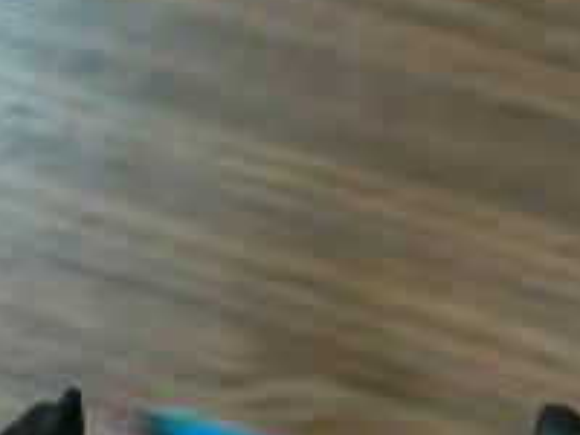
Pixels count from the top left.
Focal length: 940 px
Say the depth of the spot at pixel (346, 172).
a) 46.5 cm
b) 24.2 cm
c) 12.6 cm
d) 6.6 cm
c) 12.6 cm
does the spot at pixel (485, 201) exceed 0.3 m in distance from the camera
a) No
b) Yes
a) No
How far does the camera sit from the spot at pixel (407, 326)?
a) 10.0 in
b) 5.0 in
b) 5.0 in
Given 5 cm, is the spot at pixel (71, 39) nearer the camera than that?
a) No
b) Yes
a) No
